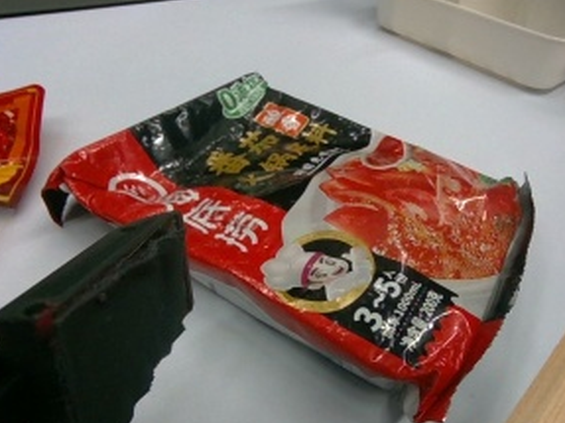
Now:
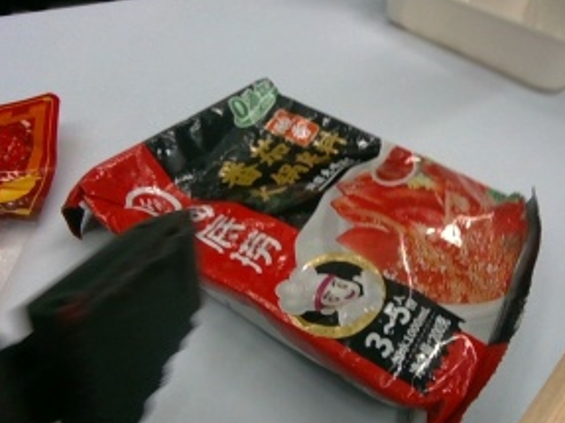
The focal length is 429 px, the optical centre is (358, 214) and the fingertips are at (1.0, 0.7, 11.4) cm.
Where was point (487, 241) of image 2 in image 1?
[479, 221]
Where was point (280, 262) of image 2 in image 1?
[266, 241]
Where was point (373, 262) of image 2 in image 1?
[362, 239]
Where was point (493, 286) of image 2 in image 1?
[486, 263]
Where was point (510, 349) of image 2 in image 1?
[506, 326]
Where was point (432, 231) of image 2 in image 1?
[423, 210]
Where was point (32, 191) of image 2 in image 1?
[13, 179]
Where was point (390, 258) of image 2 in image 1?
[380, 235]
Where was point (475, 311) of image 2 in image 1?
[468, 287]
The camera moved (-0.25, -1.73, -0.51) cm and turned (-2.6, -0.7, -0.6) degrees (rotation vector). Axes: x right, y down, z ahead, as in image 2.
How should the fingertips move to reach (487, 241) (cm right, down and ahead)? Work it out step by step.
In image 1: (479, 221)
Lens distortion: small
With the camera's turn undone = (479, 221) rotated by (2.6, 0.7, 0.6) degrees = (485, 203)
Parallax in y = 203 − 241 = -38 px
Pixels from centre = 203 − 214 = -11 px
Depth = (focal length × move down − pixels from centre × move ahead) ÷ parallax = (429 × (-1.73) − (-11) × (-0.51)) ÷ (-38) = (-742.17 − 5.61) ÷ (-38) = -747.78 ÷ (-38) = 19.7 cm
Right of the camera = (x − centre x) × depth ÷ focal length = (487 − 358) × 19.7 ÷ 429 = 5.9 cm
Down from the camera = (y − centre y) × depth ÷ focal length = (241 − 214) × 19.7 ÷ 429 = 1.2 cm
From the fingertips = (right, down, depth) − fingertips = (5.9, 1.2, 19.7) − (1.0, 0.7, 11.4) = (4.9, 0.5, 8.3) cm
Between the fingers? no
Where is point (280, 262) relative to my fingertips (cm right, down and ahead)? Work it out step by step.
In image 1: (266, 241)
Lens distortion: small
With the camera's turn undone = (266, 241) rotated by (2.6, 0.7, 0.6) degrees = (271, 221)
Parallax in y = 221 − 262 = -41 px
Pixels from centre = 221 − 214 = 7 px
Depth = (focal length × move down − pixels from centre × move ahead) ÷ parallax = (429 × (-1.73) − 7 × (-0.51)) ÷ (-41) = (-742.17 − (-3.57)) ÷ (-41) = -738.6 ÷ (-41) = 18.0 cm
Right of the camera = (x − centre x) × depth ÷ focal length = (280 − 358) × 18.0 ÷ 429 = -3.3 cm
Down from the camera = (y − centre y) × depth ÷ focal length = (262 − 214) × 18.0 ÷ 429 = 2.0 cm
From the fingertips = (right, down, depth) − fingertips = (-3.3, 2.0, 18.0) − (1.0, 0.7, 11.4) = (-4.3, 1.3, 6.6) cm
Between the fingers? no
